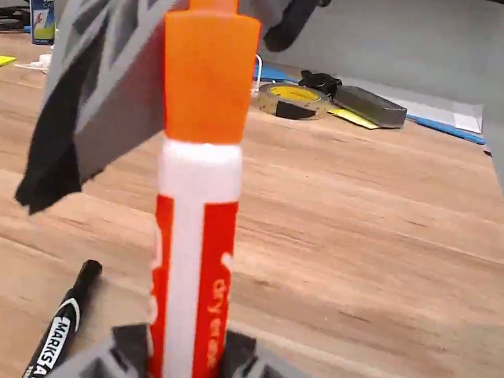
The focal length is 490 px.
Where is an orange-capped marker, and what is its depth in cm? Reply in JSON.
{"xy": [211, 41], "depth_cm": 8.9}
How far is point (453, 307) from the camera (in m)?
0.37
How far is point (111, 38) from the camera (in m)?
0.10
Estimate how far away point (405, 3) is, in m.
0.93
